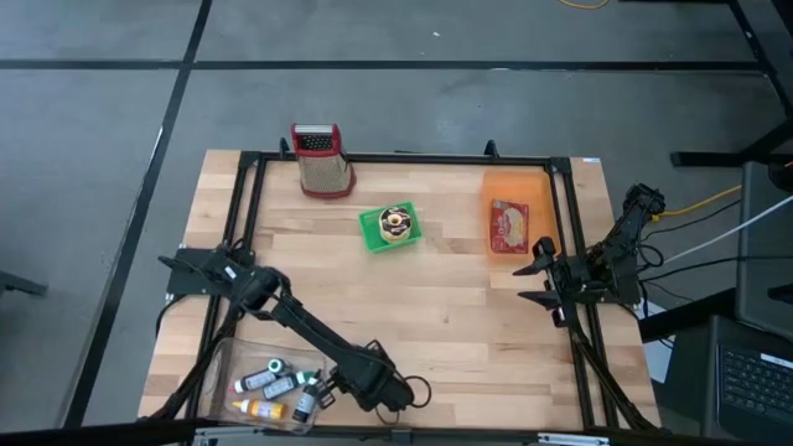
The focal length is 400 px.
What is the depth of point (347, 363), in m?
0.694
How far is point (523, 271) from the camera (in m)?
0.837
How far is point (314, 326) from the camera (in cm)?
68.7
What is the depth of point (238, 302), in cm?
70.9
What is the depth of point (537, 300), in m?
0.828
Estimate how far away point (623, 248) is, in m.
0.780
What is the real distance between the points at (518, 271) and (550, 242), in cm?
9.8
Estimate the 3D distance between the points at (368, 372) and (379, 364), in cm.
2.3
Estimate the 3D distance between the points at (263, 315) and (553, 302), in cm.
56.5
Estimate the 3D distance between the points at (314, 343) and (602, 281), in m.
0.599
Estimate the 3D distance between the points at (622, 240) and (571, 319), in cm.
24.0
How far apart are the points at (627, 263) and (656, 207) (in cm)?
24.9
